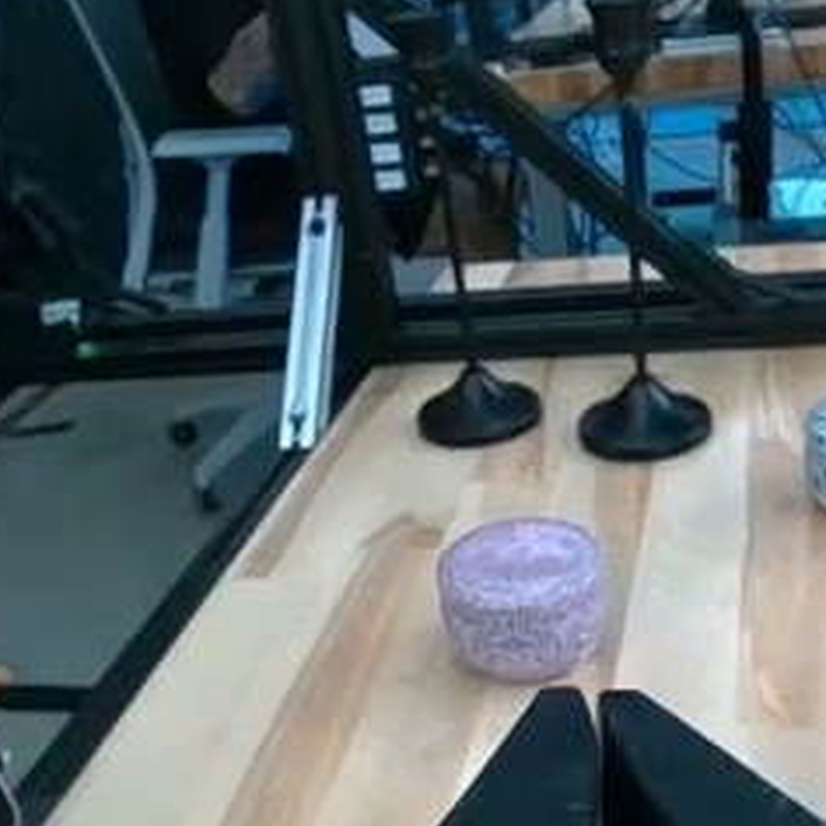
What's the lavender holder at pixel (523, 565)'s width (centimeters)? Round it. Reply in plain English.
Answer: Roughly 6 centimeters.
